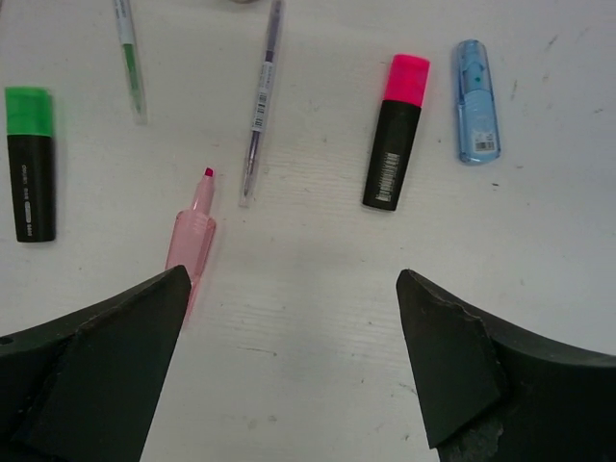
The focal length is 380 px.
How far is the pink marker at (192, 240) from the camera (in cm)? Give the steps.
True size: about 2.6 cm
Opposite edges: (172, 236), (210, 245)
Apparent size = sqrt((210 - 172)^2 + (245 - 236)^2) = 39 px
Distance from the camera = focal length * true size / apparent size = 380 * 2.6 / 39 = 25.3 cm
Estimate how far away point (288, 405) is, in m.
0.28
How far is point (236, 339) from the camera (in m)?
0.27
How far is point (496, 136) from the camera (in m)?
0.26
